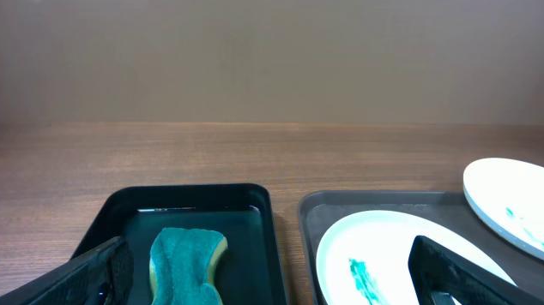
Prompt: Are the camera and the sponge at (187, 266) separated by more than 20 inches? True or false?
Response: False

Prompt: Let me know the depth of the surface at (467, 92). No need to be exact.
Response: 25 inches

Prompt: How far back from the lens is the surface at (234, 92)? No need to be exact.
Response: 22 inches

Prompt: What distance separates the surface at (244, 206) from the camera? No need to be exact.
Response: 14 inches

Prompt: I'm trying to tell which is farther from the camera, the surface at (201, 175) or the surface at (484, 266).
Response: The surface at (201, 175)

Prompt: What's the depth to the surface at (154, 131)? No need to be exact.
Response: 22 inches

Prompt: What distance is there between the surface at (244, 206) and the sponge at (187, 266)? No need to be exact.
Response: 5 inches

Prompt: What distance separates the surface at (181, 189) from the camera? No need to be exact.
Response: 13 inches

